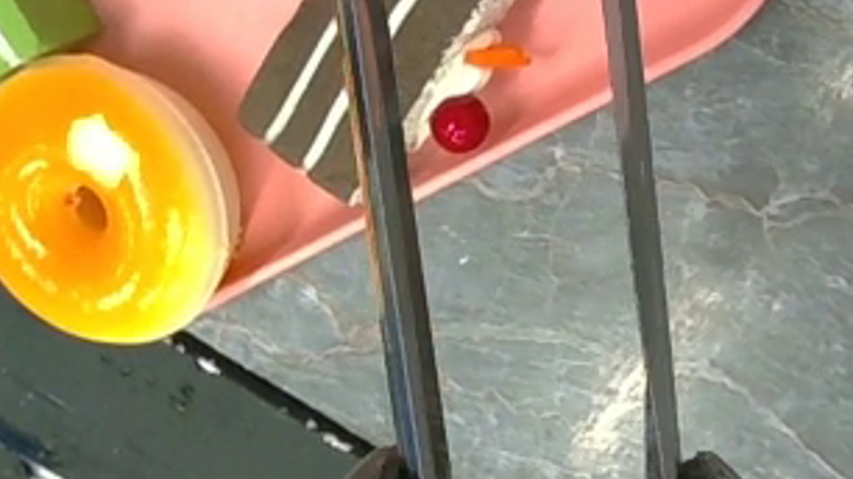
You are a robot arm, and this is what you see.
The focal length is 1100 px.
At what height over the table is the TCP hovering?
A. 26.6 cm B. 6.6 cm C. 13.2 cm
C.
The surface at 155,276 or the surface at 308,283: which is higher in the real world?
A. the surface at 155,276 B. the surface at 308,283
A.
